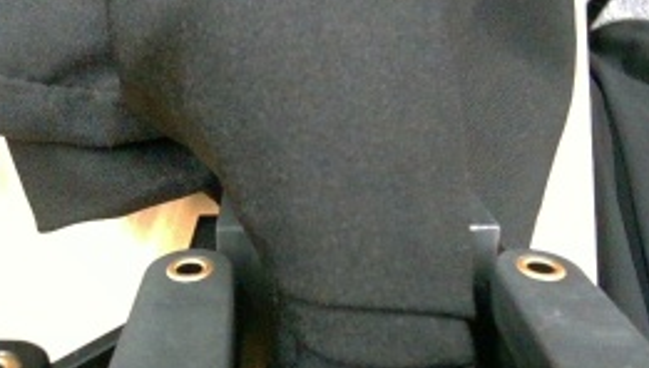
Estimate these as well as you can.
How far away does point (404, 222) sit from the point where this was shot? Measure in cm. Digits only.
7.3
Checking: how far is point (486, 269) from my camera right now? Measure in cm. Digits only.
8.2
depth from camera for point (428, 254)
Measure in cm. Digits only.
7.4
How far does point (284, 207) lie from the point of view of this shot? Measure in cm. Digits only.
7.4
For point (538, 150) and point (262, 170), how much farther from the camera is the first? Measure in cm. Digits only.
9.0
How far is point (287, 145) from me, looking through this camera? Measure in cm. Digits only.
7.3
Based on this photo, what's the distance between point (404, 222) and point (538, 150)? Measure in cm. Digits only.
10.7
